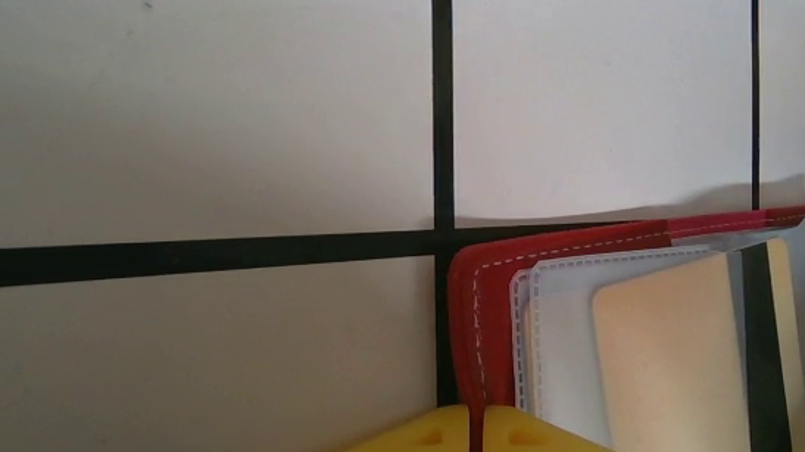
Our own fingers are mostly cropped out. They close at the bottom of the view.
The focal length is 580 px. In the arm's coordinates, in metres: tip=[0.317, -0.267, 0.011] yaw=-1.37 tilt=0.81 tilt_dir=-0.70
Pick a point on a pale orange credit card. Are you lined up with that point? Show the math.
Pale orange credit card: pixel (670, 374)
Where the gripper would land if it went straight down: (464, 429)
Error right in the picture: about 0.042 m
Error up in the picture: about 0.004 m
Picture right, in the arm's axes = (cos(yaw), sin(yaw)) = (cos(-1.37), sin(-1.37)) = (0.199, -0.980)
Picture up, in the arm's axes = (-sin(yaw), cos(yaw)) = (0.980, 0.199)
Move = error right * picture right + error up * picture up = 0.042 * (0.199, -0.980) + 0.004 * (0.980, 0.199) = (0.012, -0.040) m
Goal = tip + move = (0.317, -0.267) + (0.012, -0.040) = (0.329, -0.307) m
Length of the move = sqrt(0.012^2 + (-0.040)^2) = 0.042 m
Lined up (within 0.02 m)? 0.042 >= 0.02, so no
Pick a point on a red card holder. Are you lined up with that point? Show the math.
Red card holder: pixel (493, 308)
Where the gripper would land if it went straight down: (464, 429)
Error right in the picture: about 0.002 m
Error up in the picture: about 0.020 m
Picture right, in the arm's axes = (cos(yaw), sin(yaw)) = (cos(-1.37), sin(-1.37)) = (0.199, -0.980)
Picture up, in the arm's axes = (-sin(yaw), cos(yaw)) = (0.980, 0.199)
Move = error right * picture right + error up * picture up = 0.002 * (0.199, -0.980) + 0.020 * (0.980, 0.199) = (0.020, 0.002) m
Goal = tip + move = (0.317, -0.267) + (0.020, 0.002) = (0.337, -0.265) m
Length of the move = sqrt(0.020^2 + 0.002^2) = 0.02010 m
Lined up (within 0.02 m)? 0.02010 >= 0.02, so no
